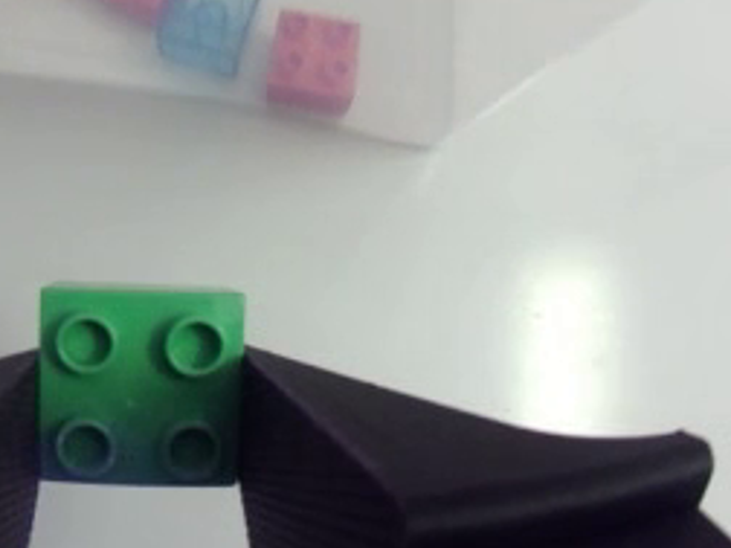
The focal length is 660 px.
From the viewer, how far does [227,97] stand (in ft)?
0.790

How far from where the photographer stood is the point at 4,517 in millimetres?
71

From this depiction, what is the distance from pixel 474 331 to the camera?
247 mm

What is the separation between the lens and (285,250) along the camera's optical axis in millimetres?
236

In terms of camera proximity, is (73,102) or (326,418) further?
(73,102)

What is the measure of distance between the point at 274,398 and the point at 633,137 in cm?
24.9

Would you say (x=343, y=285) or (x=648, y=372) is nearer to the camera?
(x=343, y=285)

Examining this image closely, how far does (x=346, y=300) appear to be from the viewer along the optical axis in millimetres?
238

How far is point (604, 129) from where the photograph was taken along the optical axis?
27.5 centimetres

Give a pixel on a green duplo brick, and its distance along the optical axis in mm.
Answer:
(143, 392), 95 mm

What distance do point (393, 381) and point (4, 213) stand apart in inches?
6.15

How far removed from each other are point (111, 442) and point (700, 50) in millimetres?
328

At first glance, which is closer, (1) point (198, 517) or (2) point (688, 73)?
(1) point (198, 517)

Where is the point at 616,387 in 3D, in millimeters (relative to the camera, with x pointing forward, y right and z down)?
(256, 106, 47)

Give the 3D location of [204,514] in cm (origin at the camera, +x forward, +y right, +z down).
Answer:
(21.5, -5.1, 8.5)

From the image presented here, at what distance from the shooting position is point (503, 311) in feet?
0.821

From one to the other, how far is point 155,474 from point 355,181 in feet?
0.546

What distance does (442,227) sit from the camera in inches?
9.87
